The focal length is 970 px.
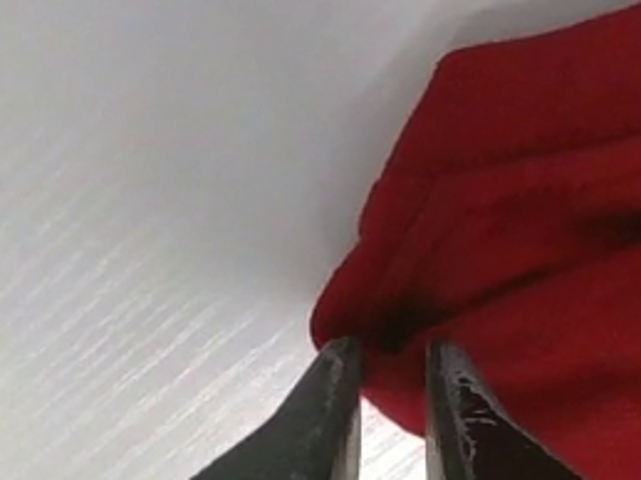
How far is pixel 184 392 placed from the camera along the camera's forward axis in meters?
0.166

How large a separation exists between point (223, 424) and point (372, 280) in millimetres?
37

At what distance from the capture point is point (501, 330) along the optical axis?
0.156 meters

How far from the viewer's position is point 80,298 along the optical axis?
0.526ft

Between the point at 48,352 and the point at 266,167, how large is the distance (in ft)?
0.158

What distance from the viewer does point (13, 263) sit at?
0.520 ft

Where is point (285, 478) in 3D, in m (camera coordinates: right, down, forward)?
(-0.003, 0.023, 0.093)

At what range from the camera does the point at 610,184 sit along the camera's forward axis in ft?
0.490

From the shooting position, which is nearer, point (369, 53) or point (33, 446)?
point (369, 53)

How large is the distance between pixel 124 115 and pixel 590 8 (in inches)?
2.89

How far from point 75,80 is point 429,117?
2.13 inches

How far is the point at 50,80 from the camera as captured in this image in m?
0.150

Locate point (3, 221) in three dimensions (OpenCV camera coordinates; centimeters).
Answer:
(-5.0, -0.3, 15.7)

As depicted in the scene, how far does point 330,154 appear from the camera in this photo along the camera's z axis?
0.153m

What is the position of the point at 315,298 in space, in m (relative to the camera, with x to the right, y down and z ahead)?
(-0.001, 0.010, 0.160)

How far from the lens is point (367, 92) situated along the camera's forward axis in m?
0.150

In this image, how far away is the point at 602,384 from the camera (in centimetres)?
15.8

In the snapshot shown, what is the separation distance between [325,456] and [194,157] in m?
0.068

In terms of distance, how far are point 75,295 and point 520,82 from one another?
0.079 metres
